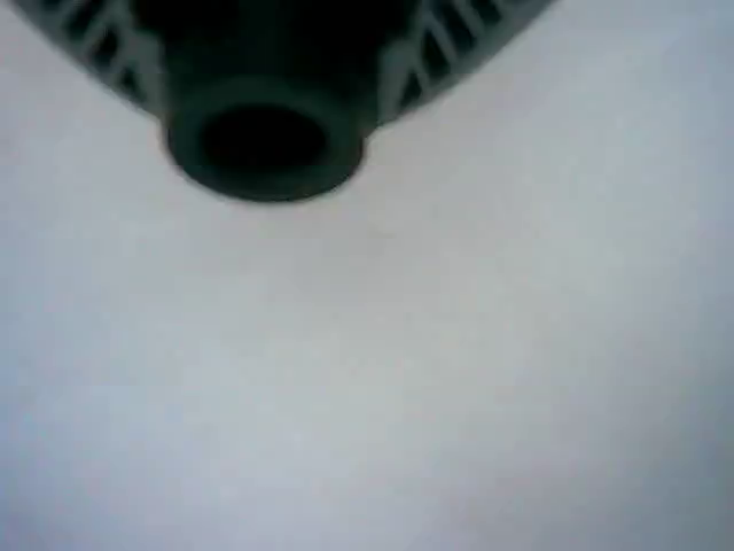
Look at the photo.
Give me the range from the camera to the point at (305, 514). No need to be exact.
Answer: 0.17 m.
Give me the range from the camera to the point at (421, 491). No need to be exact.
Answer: 0.18 m.
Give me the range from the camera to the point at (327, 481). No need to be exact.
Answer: 0.18 m.
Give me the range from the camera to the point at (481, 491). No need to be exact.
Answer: 0.18 m.
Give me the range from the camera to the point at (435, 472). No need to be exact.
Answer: 0.18 m.
